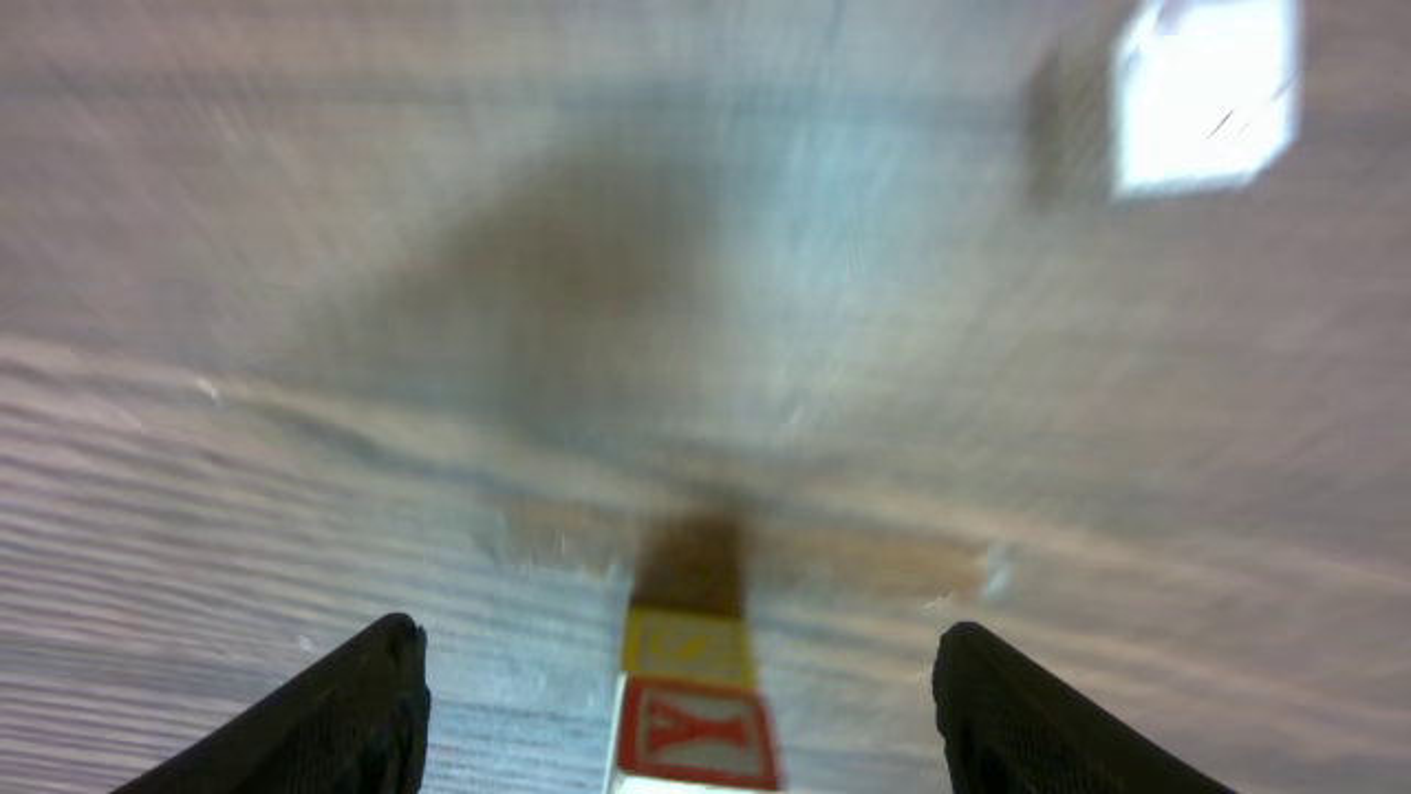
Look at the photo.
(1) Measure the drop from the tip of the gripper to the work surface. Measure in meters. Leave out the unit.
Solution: 0.080
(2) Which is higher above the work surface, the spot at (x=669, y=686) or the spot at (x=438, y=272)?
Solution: spot at (x=669, y=686)
